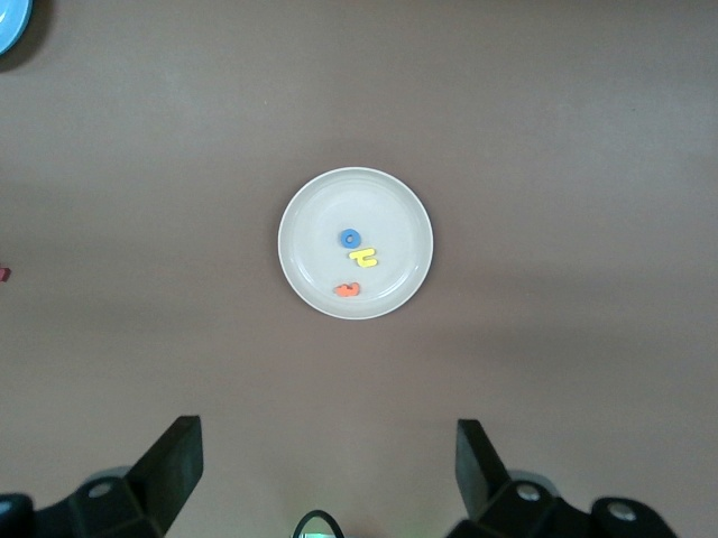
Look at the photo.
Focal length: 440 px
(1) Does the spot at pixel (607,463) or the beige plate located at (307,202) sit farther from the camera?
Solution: the spot at pixel (607,463)
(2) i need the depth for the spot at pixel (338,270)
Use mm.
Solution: about 588 millimetres
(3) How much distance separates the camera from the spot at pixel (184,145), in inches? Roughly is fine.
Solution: about 22 inches
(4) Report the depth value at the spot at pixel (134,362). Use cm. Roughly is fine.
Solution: about 63 centimetres
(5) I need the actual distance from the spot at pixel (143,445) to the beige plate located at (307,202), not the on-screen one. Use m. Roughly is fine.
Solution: about 0.45 metres
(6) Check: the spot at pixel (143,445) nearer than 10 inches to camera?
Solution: no
